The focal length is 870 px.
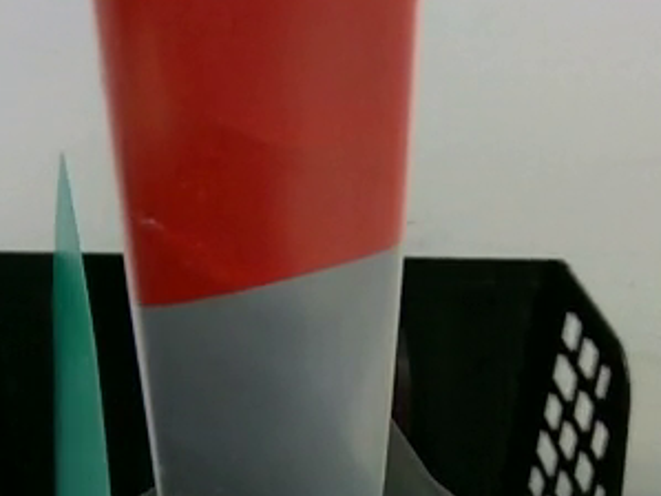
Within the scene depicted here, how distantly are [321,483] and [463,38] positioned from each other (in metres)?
0.47

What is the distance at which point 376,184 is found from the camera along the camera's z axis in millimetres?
66

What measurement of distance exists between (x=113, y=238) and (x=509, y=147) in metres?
0.26

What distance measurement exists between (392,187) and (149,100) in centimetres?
1.9

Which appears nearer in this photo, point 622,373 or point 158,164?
point 158,164

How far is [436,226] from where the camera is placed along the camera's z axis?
56.4 cm

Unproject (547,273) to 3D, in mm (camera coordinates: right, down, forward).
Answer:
(92, 11, 365)

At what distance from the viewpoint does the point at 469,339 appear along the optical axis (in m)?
0.38

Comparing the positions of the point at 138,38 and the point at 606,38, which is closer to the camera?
the point at 138,38

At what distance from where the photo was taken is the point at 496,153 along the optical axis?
0.55m

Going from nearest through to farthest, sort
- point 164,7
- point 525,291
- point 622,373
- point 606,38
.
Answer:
point 164,7, point 622,373, point 525,291, point 606,38

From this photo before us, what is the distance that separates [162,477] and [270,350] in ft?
0.06

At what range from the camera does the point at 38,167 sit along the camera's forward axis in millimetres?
548

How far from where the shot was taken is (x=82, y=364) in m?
0.36

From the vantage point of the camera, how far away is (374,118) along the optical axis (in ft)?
0.21

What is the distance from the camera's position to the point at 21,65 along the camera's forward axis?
52.5cm

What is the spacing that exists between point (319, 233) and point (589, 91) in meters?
0.50

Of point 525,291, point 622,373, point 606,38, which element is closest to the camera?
point 622,373

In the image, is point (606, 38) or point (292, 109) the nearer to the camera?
point (292, 109)

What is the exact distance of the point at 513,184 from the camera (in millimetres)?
552

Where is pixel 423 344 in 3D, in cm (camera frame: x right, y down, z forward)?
(4.2, 4.3, 38.5)

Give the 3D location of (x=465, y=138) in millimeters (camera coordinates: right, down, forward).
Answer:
(83, -67, 541)
